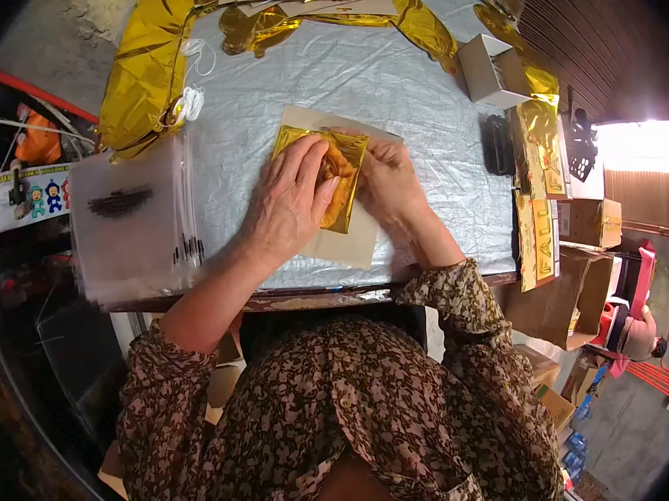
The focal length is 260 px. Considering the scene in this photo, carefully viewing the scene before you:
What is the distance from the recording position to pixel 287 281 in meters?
0.333

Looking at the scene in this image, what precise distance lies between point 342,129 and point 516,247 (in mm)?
373

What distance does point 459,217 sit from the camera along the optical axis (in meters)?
0.377

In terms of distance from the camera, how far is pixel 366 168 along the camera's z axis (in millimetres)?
288

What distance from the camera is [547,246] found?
0.406m

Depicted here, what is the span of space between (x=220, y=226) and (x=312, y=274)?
138 millimetres

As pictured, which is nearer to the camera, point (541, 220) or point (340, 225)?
point (340, 225)

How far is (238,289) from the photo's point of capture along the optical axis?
277mm

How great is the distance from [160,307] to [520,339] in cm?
216.3

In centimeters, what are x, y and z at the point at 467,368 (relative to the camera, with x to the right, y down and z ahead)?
(16.6, 14.7, 26.6)

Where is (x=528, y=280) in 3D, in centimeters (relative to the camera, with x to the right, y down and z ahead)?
(37.6, 5.9, 39.5)

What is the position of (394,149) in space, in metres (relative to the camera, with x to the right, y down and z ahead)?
(0.070, -0.119, 0.280)

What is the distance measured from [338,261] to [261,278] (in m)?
0.107

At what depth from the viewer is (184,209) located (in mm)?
294

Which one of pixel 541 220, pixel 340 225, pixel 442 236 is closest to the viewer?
pixel 442 236

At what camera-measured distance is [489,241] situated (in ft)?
1.290

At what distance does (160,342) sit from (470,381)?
36.1cm

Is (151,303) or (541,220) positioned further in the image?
(541,220)

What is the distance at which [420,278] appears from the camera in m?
0.314

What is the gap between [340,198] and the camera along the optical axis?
0.319 meters

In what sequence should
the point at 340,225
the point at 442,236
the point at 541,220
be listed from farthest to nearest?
the point at 541,220, the point at 340,225, the point at 442,236

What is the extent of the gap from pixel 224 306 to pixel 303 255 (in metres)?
0.123
